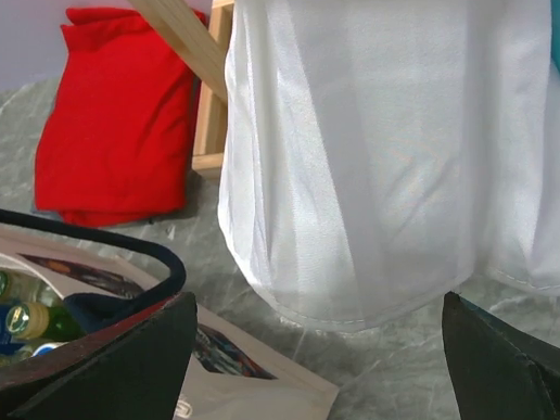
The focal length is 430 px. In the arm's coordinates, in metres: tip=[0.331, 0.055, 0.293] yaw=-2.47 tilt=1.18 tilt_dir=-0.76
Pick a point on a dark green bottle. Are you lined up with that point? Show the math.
Dark green bottle: at (30, 320)
Going straight down, the gripper lands at: (316, 303)
Error right in the image ≈ -0.266 m
Error up in the image ≈ 0.012 m, after correcting for the viewing angle (in raw pixels, the point is below the landing spot)
Image right, in the arm's axes = (cos(yaw), sin(yaw)) = (cos(-2.47), sin(-2.47)) = (-0.783, -0.622)
Image up, in the arm's axes = (-sin(yaw), cos(yaw)) = (0.622, -0.783)
Move = error right · image right + error up · image up = -0.266 · (-0.783, -0.622) + 0.012 · (0.622, -0.783) = (0.216, 0.156) m
Goal = tip + move = (0.331, 0.055) + (0.216, 0.156) = (0.547, 0.211) m
Distance to move = √(0.216² + 0.156²) = 0.266 m
Lined up (within 0.02 m)? 0.266 ≥ 0.02, so no
